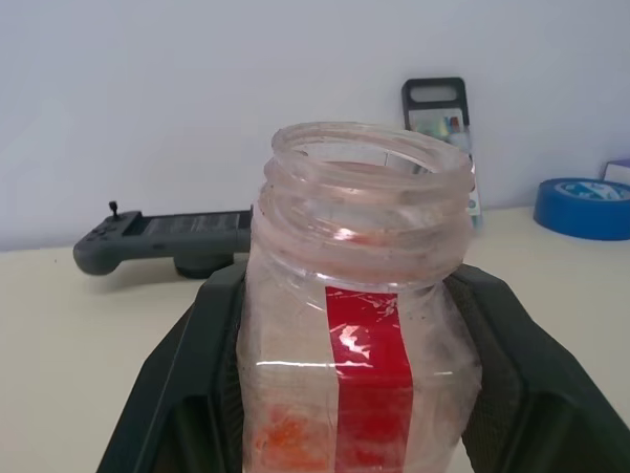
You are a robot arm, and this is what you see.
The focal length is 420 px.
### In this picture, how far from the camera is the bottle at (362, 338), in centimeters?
6.7 cm

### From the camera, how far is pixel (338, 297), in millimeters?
71 mm

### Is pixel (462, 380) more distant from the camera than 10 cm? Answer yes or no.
no

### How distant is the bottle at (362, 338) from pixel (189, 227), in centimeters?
37.0 cm

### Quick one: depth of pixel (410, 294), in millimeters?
72 mm

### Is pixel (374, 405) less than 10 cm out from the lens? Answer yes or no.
yes

